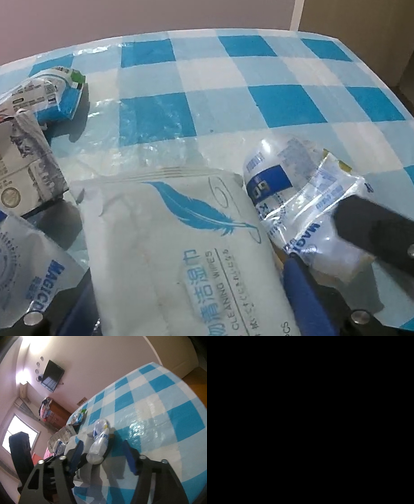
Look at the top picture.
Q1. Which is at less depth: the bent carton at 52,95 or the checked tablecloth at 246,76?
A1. the bent carton

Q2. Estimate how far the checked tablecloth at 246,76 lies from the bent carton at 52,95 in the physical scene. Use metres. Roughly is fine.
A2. 0.17 m

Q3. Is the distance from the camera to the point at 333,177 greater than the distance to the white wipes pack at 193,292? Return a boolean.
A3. true

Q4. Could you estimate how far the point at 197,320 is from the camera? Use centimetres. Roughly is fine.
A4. 9 cm

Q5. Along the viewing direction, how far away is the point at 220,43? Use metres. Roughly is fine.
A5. 0.30 m

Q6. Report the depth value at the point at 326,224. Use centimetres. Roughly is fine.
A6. 12 cm

